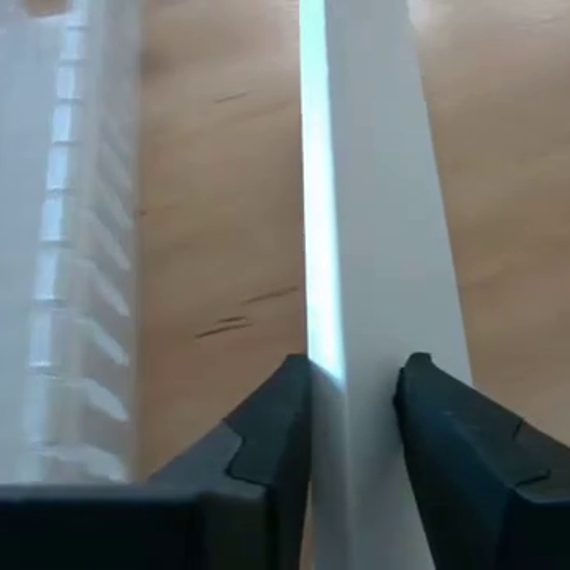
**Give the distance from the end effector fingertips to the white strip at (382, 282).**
0.9 inches.

